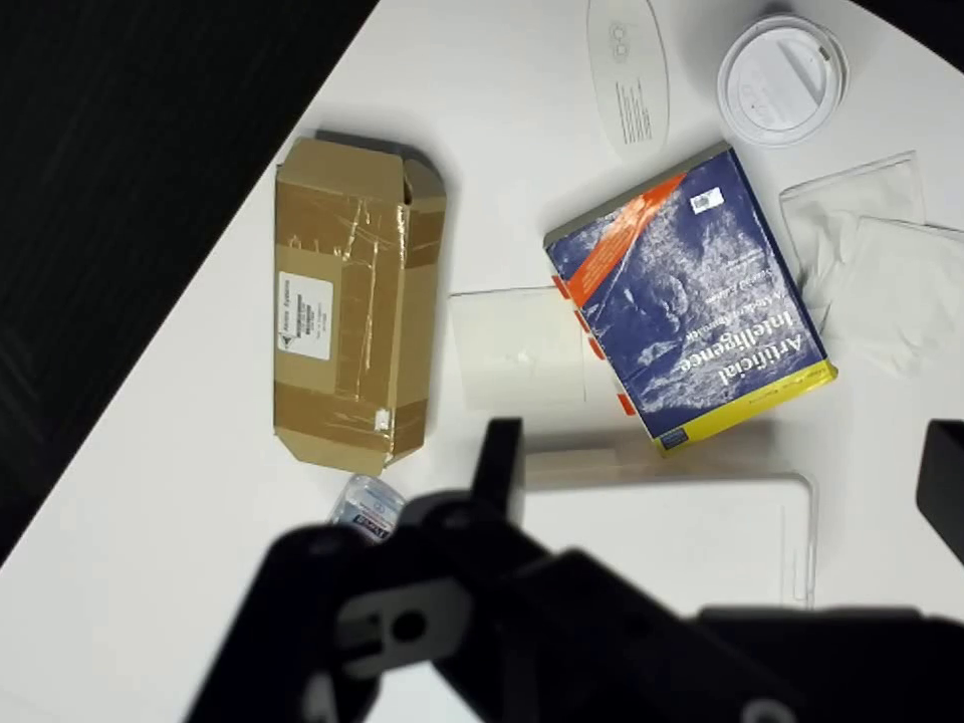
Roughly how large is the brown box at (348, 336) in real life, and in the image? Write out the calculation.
Actual size ≈ 30.3 cm
Edge pixels: (337, 467), (364, 150)
Size in pixels = √((364 - 337)² + (467 - 150)²) = 318 px
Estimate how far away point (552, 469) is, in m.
0.716
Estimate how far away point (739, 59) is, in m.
0.581
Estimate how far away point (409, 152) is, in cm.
65.9
